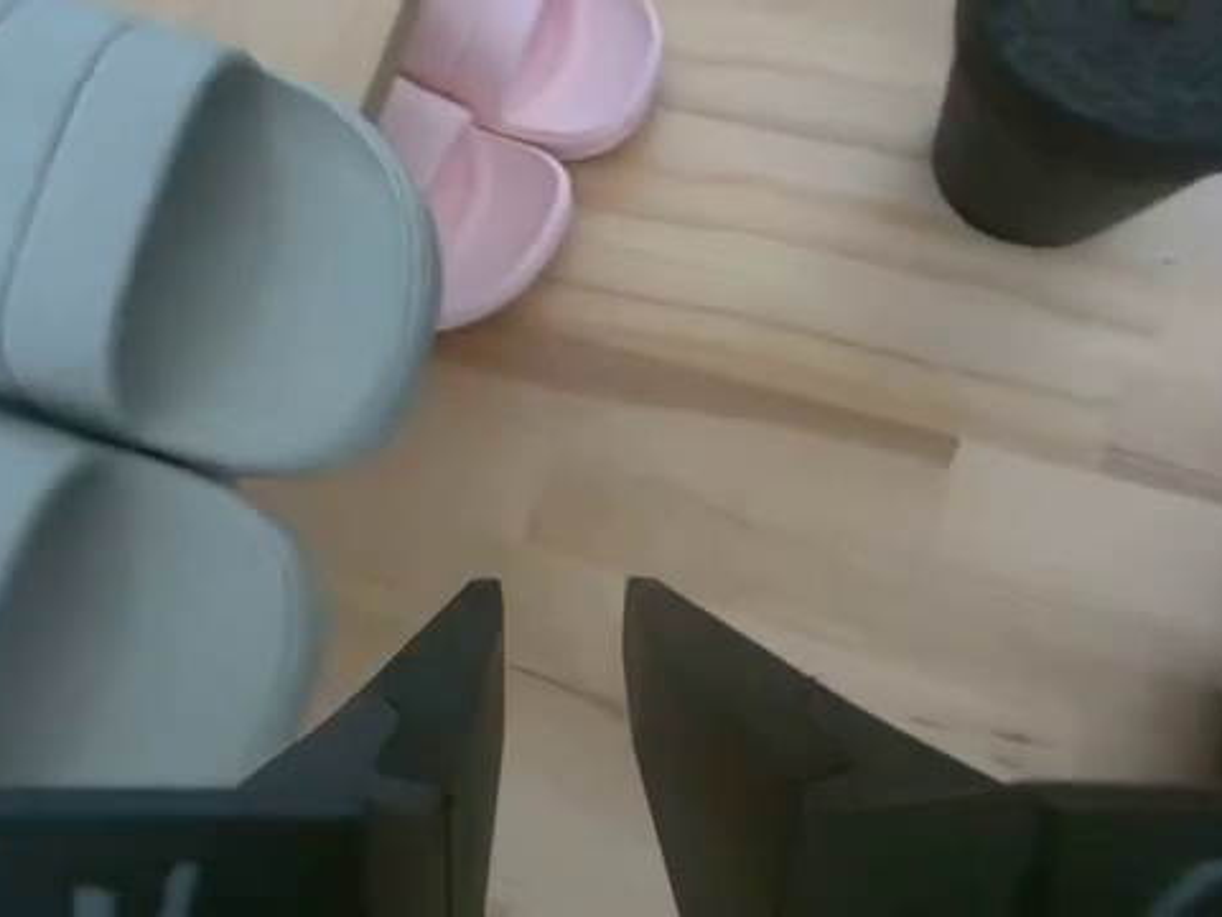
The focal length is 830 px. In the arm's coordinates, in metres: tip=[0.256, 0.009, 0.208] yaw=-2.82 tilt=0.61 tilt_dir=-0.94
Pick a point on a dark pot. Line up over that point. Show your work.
Dark pot: pixel (1113, 103)
Where the gripper would land: (638, 633)
Error right in the image: about 0.156 m
Error up in the image: about 0.160 m
Image right, in the arm's axes = (cos(yaw), sin(yaw)) = (cos(-2.82), sin(-2.82)) = (-0.949, -0.316)
Image up, in the arm's axes = (-sin(yaw), cos(yaw)) = (0.316, -0.949)
Move = error right * image right + error up * image up = 0.156 * (-0.949, -0.316) + 0.160 * (0.316, -0.949) = (-0.097, -0.201) m
New position = tip + move = (0.256, 0.009) + (-0.097, -0.201) = (0.159, -0.192) m
Distance to move = sqrt((-0.097)^2 + (-0.201)^2) = 0.223 m
Lined up already (within 0.02 m)? 0.223 >= 0.02, so no
